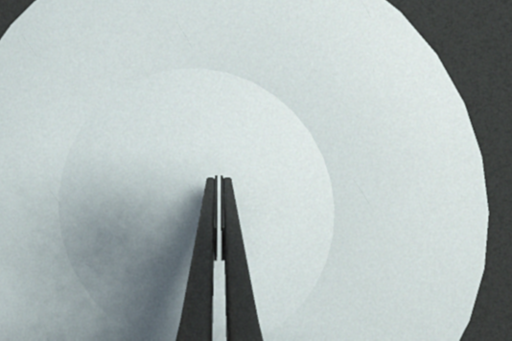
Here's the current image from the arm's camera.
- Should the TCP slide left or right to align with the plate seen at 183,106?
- left
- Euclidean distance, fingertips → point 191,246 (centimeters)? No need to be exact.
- 4 centimeters
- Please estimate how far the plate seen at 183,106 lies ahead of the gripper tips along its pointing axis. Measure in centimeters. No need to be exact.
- 4 centimeters
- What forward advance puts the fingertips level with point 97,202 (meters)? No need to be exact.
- 0.02 meters
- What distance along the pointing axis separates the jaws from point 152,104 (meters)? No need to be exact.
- 0.04 meters
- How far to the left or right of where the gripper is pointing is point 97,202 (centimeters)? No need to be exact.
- 6 centimeters left
